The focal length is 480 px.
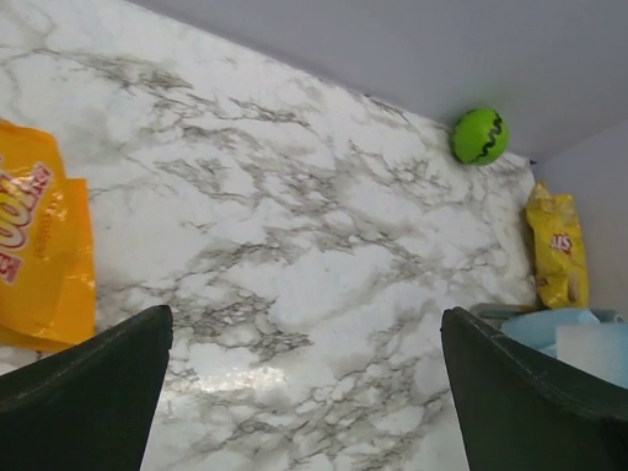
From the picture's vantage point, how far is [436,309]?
23.50 inches

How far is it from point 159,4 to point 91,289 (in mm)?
311

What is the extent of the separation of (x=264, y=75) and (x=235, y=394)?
1.141ft

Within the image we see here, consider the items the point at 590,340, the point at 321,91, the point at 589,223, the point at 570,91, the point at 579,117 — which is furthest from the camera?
the point at 589,223

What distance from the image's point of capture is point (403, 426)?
1.645 feet

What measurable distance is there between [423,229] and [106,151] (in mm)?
396

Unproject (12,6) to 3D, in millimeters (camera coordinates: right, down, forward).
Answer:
(-246, -186, 403)

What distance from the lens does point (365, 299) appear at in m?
0.53

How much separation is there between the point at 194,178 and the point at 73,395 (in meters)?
0.37

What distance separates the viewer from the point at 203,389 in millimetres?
389

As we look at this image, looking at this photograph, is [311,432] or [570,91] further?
[570,91]

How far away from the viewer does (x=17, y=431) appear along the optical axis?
7.6 centimetres

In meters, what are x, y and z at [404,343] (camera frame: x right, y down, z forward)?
(0.104, 0.124, 0.544)

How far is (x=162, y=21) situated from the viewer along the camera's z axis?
49.0 centimetres

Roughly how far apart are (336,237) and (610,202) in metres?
0.57

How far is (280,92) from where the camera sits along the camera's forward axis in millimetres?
558

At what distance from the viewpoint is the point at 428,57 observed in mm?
607

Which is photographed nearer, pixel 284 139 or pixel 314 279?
pixel 314 279

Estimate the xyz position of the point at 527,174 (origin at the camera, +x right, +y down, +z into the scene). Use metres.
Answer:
(0.395, -0.113, 0.881)

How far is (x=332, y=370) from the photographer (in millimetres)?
472

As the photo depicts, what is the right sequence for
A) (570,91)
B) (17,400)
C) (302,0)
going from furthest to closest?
(570,91) > (302,0) > (17,400)

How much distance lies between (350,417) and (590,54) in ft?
1.85

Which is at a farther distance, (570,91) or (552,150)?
(552,150)
